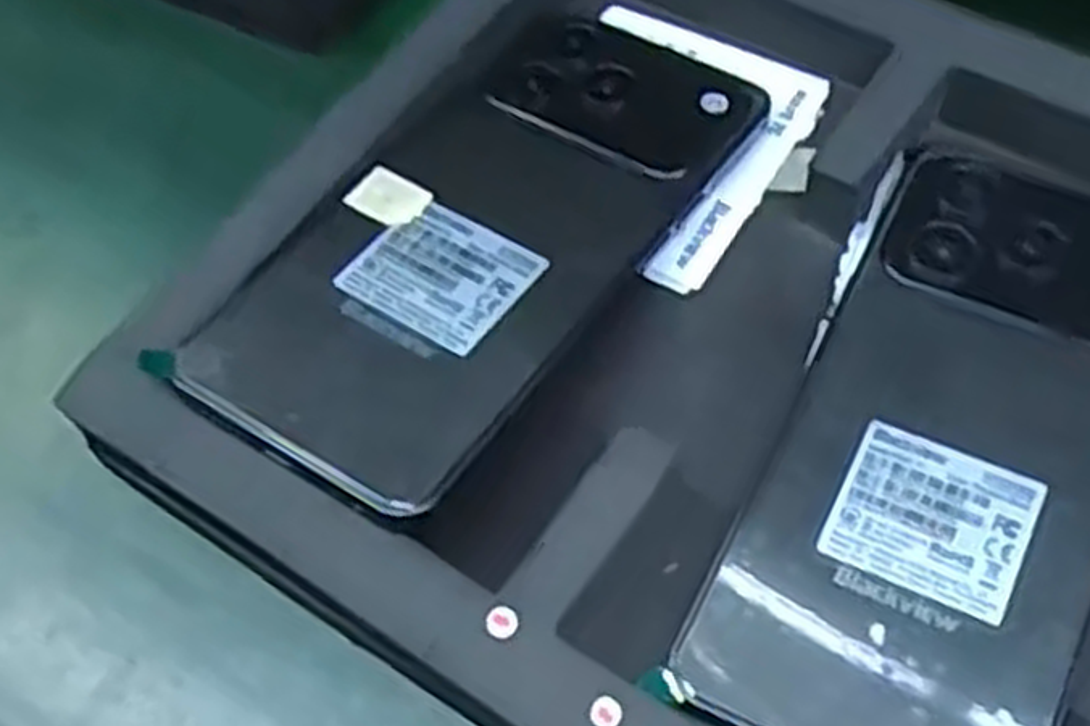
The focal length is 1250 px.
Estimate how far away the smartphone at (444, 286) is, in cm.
31.5
